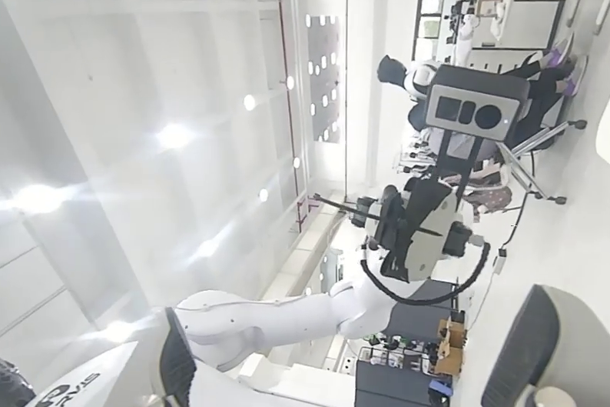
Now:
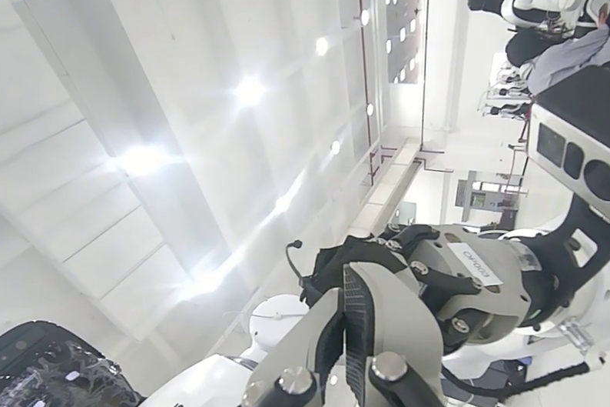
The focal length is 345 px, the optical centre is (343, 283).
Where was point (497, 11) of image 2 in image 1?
[401, 84]
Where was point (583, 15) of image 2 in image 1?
hidden
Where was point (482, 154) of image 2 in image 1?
hidden
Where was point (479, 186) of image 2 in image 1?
hidden
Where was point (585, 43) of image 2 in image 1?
hidden
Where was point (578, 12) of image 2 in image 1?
hidden
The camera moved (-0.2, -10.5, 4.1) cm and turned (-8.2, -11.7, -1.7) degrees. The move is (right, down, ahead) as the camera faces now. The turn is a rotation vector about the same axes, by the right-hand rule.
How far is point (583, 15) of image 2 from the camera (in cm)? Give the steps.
In image 1: hidden, so can't triangulate
Depth by eye ≈ 227.0 cm
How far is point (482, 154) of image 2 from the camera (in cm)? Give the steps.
In image 1: hidden, so can't triangulate
Depth by eye ≈ 637.8 cm
